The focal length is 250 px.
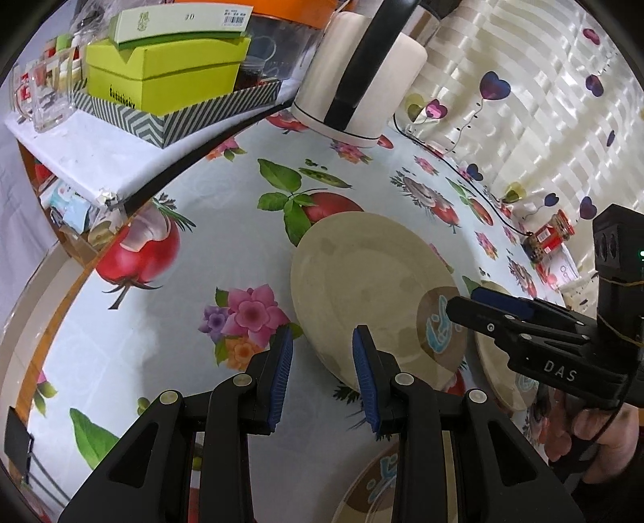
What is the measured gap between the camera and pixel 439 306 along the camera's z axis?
0.603 feet

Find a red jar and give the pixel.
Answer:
[552, 233]

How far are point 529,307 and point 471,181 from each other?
1.422 feet

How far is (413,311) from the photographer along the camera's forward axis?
0.175 meters

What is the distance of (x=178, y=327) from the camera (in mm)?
119

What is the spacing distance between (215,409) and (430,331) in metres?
0.158

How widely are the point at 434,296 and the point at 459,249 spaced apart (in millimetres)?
121

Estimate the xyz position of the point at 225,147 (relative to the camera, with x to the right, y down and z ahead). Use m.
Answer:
(-0.091, -0.119, 0.206)

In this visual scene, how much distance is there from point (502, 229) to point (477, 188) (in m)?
0.114

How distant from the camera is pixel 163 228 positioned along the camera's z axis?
14.4 cm

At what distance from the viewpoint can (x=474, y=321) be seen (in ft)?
0.447

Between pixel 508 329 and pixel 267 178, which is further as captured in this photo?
pixel 267 178

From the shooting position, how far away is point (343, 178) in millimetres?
246

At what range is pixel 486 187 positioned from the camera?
18.73 inches

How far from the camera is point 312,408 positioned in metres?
0.124

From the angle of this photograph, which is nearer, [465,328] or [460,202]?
[465,328]

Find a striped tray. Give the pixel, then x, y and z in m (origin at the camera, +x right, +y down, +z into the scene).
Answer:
(188, 125), at (-0.133, -0.147, 0.194)

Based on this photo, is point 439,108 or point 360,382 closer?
point 360,382

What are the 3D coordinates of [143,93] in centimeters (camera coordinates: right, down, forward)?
(-17.2, -17.2, 14.6)
